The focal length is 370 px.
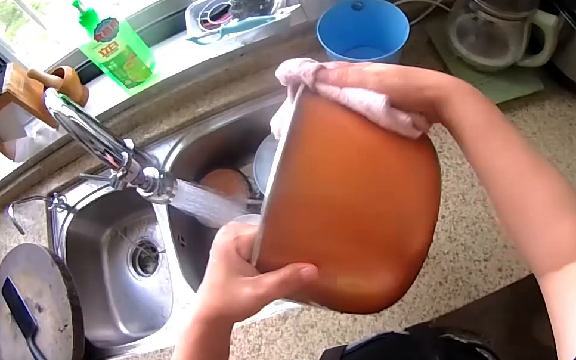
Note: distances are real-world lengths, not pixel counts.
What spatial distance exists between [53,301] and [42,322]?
68mm

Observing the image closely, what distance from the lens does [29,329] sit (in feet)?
2.069

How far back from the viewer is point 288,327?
1.933 ft

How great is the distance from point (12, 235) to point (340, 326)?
883 millimetres

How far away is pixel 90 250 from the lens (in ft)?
2.739

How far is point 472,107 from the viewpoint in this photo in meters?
0.283

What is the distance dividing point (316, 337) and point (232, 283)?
35.6 centimetres

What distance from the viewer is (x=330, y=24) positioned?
26.21 inches

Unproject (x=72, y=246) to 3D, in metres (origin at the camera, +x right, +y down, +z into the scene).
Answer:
(-0.546, 0.155, 0.796)

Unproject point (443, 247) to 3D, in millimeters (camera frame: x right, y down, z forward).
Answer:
(261, 115, 576)

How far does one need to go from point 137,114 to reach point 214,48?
236 millimetres

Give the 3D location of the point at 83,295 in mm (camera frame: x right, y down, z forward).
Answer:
(-488, 257, 735)

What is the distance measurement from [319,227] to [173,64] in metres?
0.581

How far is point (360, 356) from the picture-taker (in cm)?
41.7

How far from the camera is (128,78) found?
2.276 ft

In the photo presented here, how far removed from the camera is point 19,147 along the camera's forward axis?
800mm

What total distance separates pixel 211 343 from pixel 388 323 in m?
0.358

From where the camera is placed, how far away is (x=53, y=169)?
808 mm
